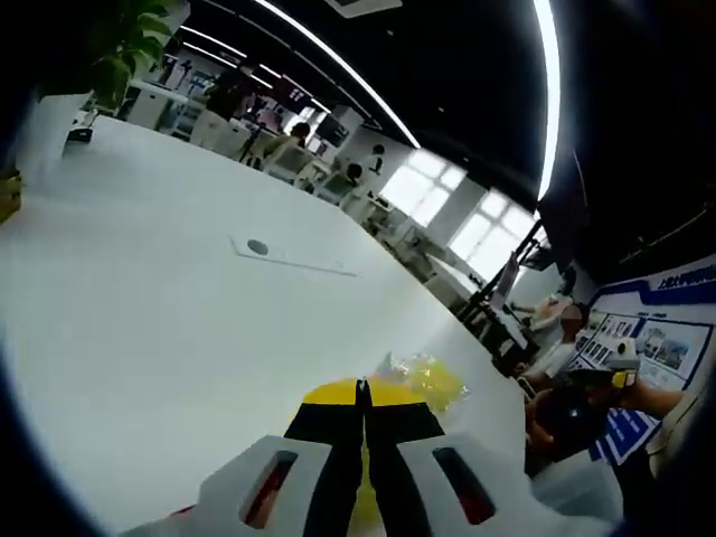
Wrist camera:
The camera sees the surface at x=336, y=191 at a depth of 2.96 m.
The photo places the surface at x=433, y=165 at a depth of 5.24 m.
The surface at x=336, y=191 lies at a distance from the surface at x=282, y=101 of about 1.52 m.
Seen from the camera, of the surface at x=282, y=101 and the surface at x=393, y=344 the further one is the surface at x=282, y=101.
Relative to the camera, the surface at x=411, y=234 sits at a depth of 5.09 m.
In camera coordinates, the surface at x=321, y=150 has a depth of 3.45 m.
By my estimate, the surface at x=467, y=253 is 4.62 m from the camera.
